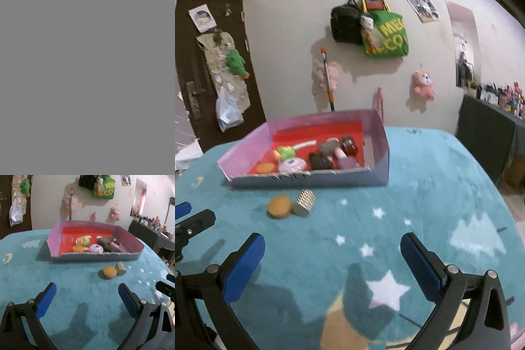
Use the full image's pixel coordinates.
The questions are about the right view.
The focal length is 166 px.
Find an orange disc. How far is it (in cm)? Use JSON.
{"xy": [279, 206], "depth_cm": 22.7}
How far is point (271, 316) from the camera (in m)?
0.122
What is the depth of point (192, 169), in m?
0.472
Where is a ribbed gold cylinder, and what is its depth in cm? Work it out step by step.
Pixel: (305, 206)
Endpoints: (296, 215), (312, 191)
Size in pixels = √((312 − 296)² + (215 − 191)²) = 29 px
Actual size ≈ 3.9 cm
Depth = focal length × actual size / size in pixels = 166 × 3.9 / 29 = 22.3 cm
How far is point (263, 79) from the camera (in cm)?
116.1
